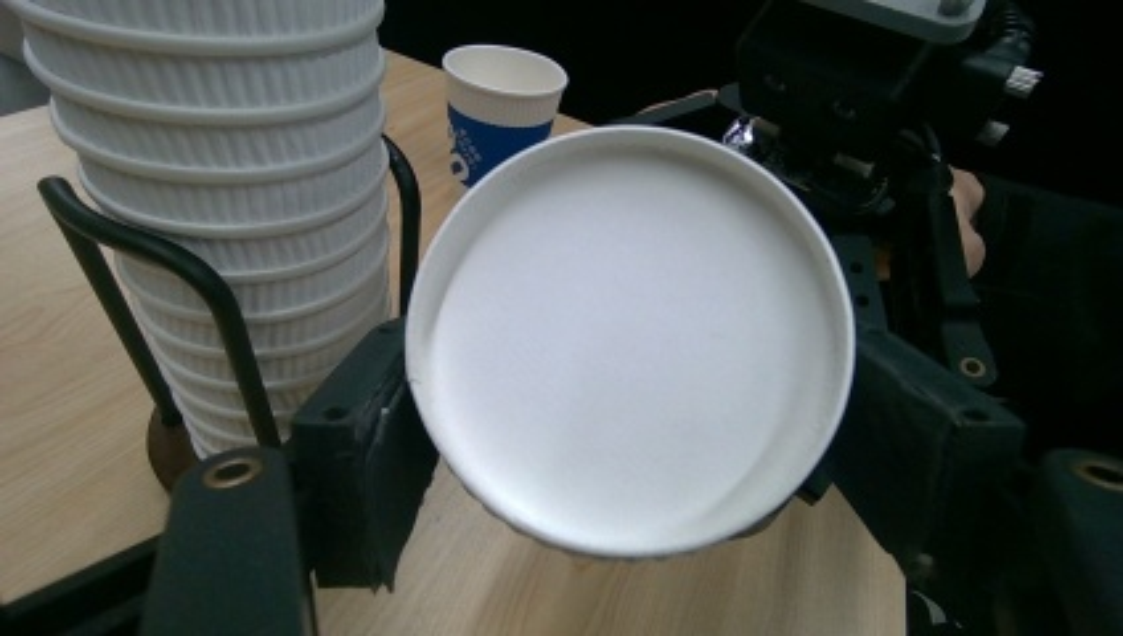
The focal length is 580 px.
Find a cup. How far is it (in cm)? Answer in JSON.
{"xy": [478, 64], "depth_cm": 39.3}
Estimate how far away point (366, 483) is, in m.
0.070
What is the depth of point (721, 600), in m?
0.230
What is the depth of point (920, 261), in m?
0.148
